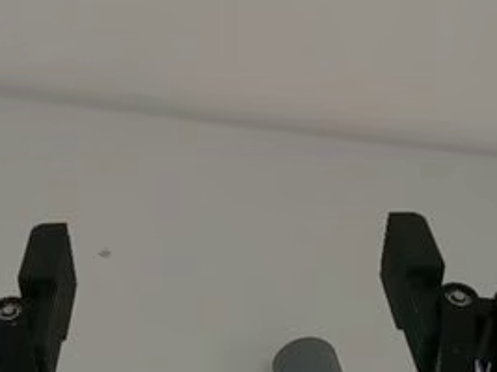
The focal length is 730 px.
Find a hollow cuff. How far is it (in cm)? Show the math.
Location: (308, 365)
Edges: (272, 368), (341, 368)
Size in pixels = 341 - 272 = 69 px
Real size ≈ 2.9 cm
Depth = focal length · real size / size in pixels = 730 · 2.9 / 69 = 30.7 cm
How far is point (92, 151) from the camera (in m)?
0.456
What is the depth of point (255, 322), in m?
0.344
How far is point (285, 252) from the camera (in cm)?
38.6
